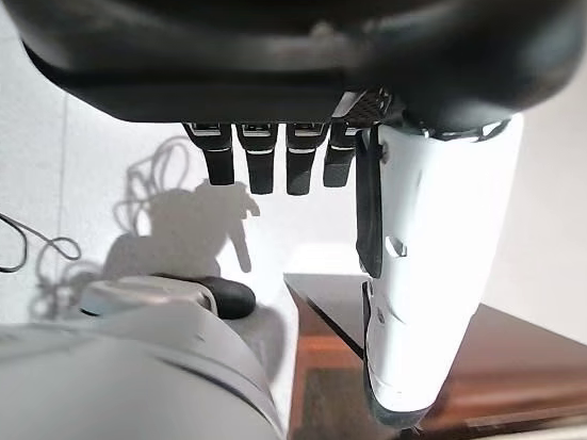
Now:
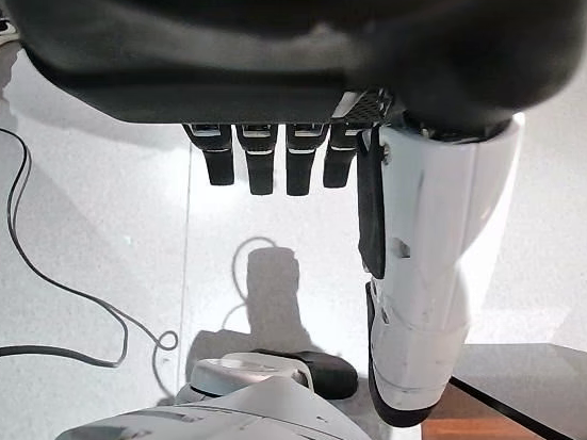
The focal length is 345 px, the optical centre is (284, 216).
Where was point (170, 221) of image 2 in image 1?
[43, 128]
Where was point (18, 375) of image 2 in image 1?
out of view
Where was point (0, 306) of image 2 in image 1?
out of view
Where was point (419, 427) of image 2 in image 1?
[295, 344]
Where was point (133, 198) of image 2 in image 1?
out of view
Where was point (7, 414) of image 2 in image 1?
out of view
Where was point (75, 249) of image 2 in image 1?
out of view
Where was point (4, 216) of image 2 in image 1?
out of view
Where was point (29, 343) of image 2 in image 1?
out of view
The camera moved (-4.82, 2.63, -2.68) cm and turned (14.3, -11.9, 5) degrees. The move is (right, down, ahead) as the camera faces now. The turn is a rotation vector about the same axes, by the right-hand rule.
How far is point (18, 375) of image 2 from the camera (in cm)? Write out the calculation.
Same point in image 1: out of view, so can't triangulate
Depth: about 54.5 cm
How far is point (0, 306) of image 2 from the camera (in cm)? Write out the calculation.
Same point in image 1: out of view, so can't triangulate
Depth: about 58.1 cm
